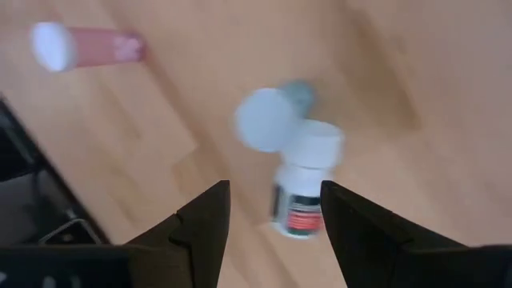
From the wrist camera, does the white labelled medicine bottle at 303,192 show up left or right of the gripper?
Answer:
right
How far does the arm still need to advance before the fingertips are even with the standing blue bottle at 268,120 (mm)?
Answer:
9 mm
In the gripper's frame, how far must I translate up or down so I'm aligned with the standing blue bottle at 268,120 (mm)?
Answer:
28 mm up
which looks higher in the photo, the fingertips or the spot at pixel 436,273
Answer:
the fingertips
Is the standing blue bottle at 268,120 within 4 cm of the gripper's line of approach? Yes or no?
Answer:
yes
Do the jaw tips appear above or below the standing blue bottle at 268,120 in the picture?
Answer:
below
